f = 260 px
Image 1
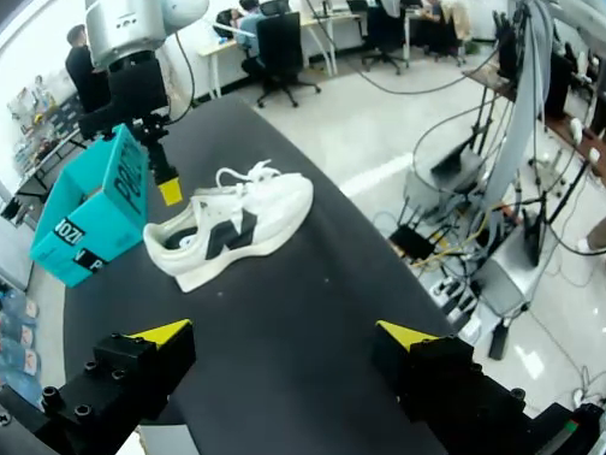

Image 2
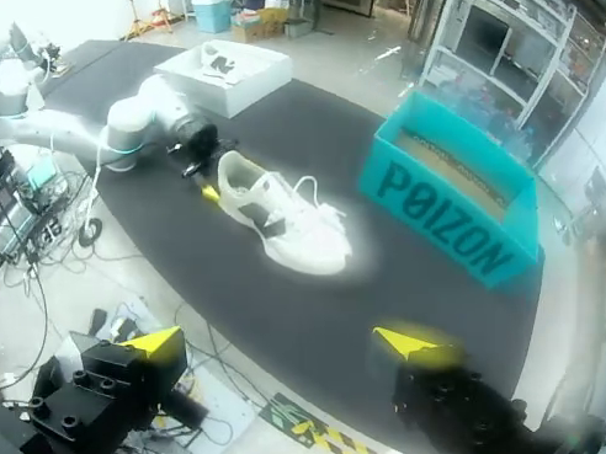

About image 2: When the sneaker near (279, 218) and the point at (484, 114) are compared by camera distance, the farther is the point at (484, 114).
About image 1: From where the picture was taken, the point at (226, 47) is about 2.03 m away.
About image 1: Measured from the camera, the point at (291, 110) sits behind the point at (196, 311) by 1.94 m.
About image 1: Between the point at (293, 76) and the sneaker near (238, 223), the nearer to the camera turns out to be the sneaker near (238, 223).
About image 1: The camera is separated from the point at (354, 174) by 1.61 m.
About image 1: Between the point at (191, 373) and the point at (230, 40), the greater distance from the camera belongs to the point at (230, 40).
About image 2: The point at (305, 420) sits 0.92 m from the camera.
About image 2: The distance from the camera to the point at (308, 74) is 2.28 m.
